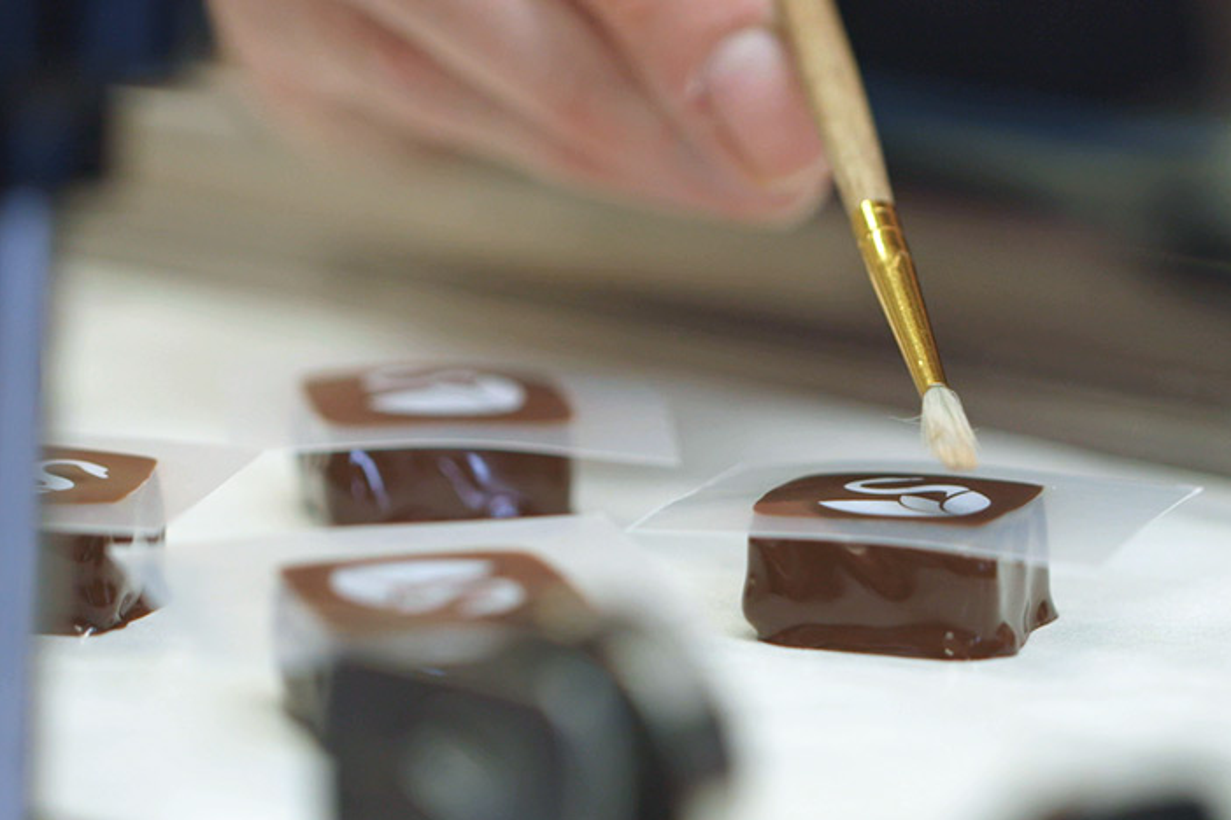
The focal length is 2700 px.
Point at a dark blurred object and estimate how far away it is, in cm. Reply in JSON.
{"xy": [519, 792], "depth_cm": 17.9}
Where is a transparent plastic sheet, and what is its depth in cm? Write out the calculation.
Pixel: (451, 568)
Edges: (156, 600), (661, 573)
Apparent span = sqrt((661 - 156)**2 + (600 - 573)**2) = 506 px
True span ~ 4.3 cm
Depth = focal length * true span / apparent span = 2700 * 4.3 / 506 = 22.9 cm
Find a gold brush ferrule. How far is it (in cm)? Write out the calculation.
Pixel: (898, 289)
Edges: (868, 202), (932, 386)
Apparent span = sqrt((932 - 868)**2 + (386 - 202)**2) = 195 px
True span ~ 2.0 cm
Depth = focal length * true span / apparent span = 2700 * 2.0 / 195 = 27.7 cm
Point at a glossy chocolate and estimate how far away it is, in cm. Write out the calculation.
Pixel: (900, 573)
Edges: (749, 570), (1047, 573)
Apparent span = sqrt((1047 - 749)**2 + (573 - 570)**2) = 298 px
True span ~ 2.9 cm
Depth = focal length * true span / apparent span = 2700 * 2.9 / 298 = 26.3 cm
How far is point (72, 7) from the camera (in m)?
0.194
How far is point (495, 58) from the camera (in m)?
0.353
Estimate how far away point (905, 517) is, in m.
0.270
